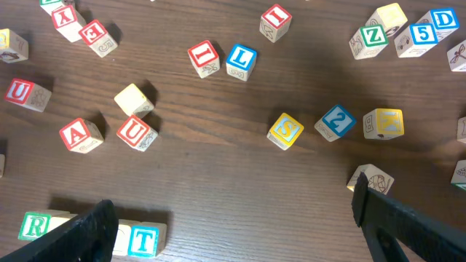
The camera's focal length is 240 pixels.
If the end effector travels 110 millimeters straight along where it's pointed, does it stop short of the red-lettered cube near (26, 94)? Yes.
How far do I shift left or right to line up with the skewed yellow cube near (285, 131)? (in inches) 2.4 inches right.
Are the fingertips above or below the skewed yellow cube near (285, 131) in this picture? Below.
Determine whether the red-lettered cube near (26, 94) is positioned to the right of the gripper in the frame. No.
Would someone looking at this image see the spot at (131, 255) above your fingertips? No.
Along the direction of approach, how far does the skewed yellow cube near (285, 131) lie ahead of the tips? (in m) Approx. 0.173 meters.
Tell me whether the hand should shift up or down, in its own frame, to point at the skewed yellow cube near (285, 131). Down.
